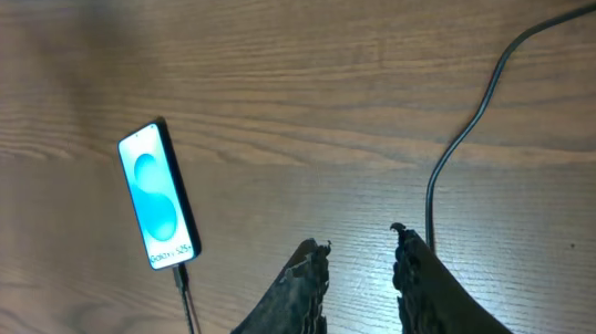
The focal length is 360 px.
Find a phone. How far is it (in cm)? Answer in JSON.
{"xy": [145, 148], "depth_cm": 40.3}
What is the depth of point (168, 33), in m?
0.400
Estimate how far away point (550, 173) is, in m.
0.261
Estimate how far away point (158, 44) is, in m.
0.406
